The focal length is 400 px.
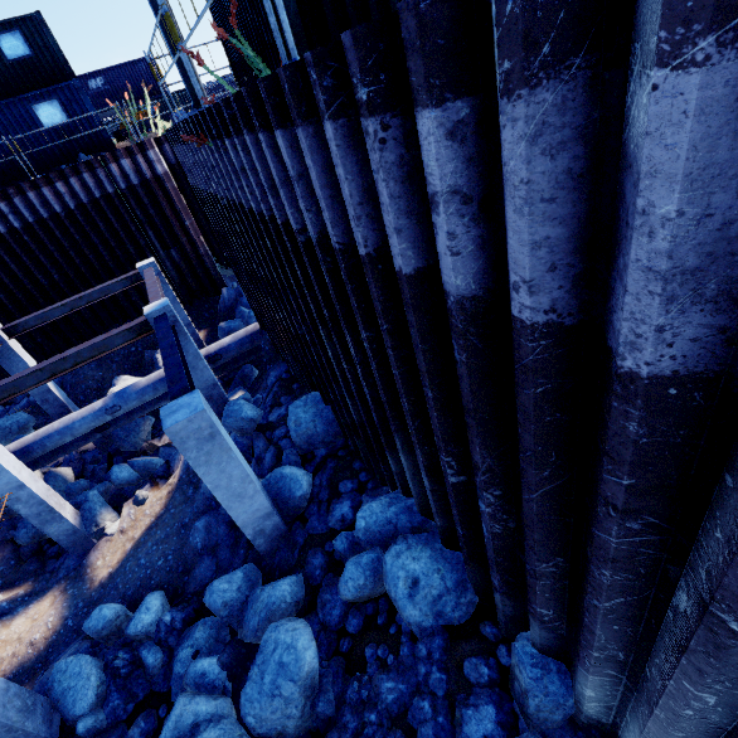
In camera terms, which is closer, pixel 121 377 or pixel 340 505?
pixel 340 505

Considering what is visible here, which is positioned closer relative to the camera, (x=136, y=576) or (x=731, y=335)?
(x=731, y=335)

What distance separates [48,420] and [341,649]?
52.3ft

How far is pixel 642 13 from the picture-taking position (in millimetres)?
1030

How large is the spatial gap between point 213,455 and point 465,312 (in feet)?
16.0

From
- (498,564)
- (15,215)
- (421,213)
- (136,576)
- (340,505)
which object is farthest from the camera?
(15,215)

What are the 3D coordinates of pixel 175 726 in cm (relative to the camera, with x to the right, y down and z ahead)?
(-263, 485, 537)

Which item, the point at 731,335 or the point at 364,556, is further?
the point at 364,556

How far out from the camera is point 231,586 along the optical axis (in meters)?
7.02

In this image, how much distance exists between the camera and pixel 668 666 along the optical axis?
7.42 feet

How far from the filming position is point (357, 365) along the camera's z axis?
4674 mm

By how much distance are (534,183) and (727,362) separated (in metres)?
0.85

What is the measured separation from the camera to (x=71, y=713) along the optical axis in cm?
654

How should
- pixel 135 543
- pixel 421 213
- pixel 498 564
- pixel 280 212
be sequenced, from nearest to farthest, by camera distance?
pixel 421 213, pixel 498 564, pixel 280 212, pixel 135 543

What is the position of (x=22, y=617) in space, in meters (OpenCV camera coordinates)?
(-8.33, 5.96, 9.37)

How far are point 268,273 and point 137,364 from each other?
13.4 m

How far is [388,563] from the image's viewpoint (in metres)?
5.24

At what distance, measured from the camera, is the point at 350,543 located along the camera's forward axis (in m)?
6.42

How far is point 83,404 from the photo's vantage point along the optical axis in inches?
612

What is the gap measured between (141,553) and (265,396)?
4677 millimetres

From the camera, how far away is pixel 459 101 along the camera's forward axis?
164cm

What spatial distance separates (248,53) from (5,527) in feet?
46.1

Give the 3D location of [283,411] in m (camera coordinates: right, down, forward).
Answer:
(-2.09, 1.03, 9.76)
